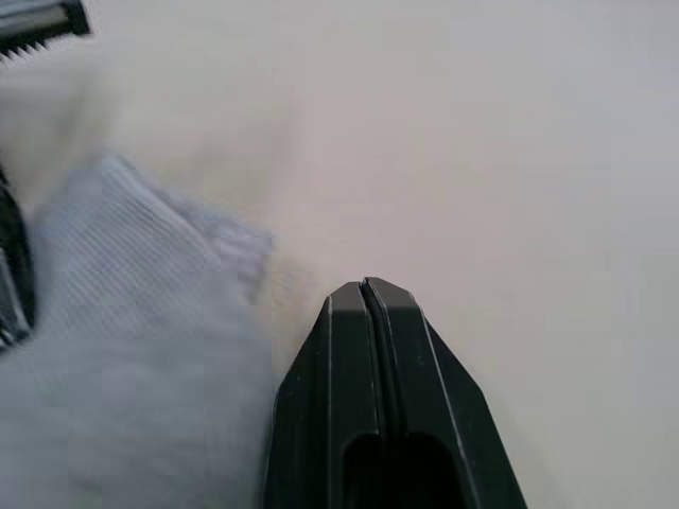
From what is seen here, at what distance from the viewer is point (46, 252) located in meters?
0.095

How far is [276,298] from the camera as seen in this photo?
93mm

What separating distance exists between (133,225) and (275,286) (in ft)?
0.123

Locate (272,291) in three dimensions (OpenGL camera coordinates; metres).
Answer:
(-0.016, -0.009, -0.095)

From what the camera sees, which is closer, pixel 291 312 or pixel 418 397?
pixel 418 397

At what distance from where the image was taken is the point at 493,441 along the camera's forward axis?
57 mm

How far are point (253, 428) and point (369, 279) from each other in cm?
3.6

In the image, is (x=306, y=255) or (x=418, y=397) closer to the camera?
(x=418, y=397)

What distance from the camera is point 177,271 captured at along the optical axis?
9.3 cm

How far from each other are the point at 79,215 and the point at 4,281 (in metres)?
0.021

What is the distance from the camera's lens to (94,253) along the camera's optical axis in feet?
0.309

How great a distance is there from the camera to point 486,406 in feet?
0.200

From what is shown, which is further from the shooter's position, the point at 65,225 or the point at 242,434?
the point at 65,225

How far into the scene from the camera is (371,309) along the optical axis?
75 millimetres

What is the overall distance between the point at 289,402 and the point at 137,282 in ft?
0.162

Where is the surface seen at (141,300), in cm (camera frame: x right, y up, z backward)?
(-4.3, -1.0, -8.8)

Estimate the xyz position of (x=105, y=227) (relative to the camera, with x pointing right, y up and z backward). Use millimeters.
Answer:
(-56, 6, -98)

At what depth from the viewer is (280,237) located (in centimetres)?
10.8

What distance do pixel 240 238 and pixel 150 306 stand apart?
0.027m

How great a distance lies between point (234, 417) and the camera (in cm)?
7.3
